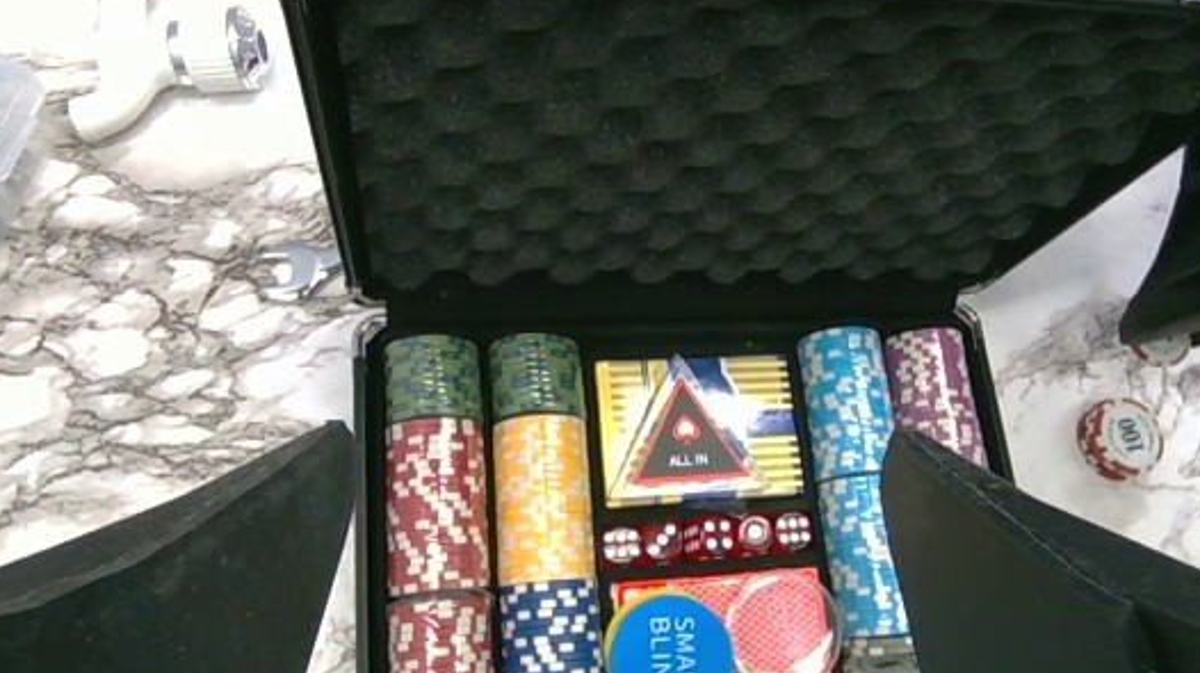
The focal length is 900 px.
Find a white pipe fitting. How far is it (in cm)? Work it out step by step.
Location: (142, 58)
Edges: (96, 31), (269, 61)
Size in pixels = sqrt((269 - 96)^2 + (61 - 31)^2) = 176 px
Actual size: about 7.7 cm
Distance from the camera = focal length * actual size / size in pixels = 900 * 7.7 / 176 = 39.4 cm
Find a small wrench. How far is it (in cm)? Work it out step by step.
Location: (315, 263)
Edges: (298, 242), (298, 299)
Size in pixels = 299 - 242 = 57 px
Actual size: about 2.7 cm
Distance from the camera = focal length * actual size / size in pixels = 900 * 2.7 / 57 = 42.6 cm
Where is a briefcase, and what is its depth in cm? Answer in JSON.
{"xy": [639, 124], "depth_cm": 29.1}
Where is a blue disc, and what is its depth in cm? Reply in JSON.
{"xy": [671, 667], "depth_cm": 35.5}
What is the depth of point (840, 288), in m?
0.42
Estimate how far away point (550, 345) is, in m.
0.38
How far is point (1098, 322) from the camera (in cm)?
50.4
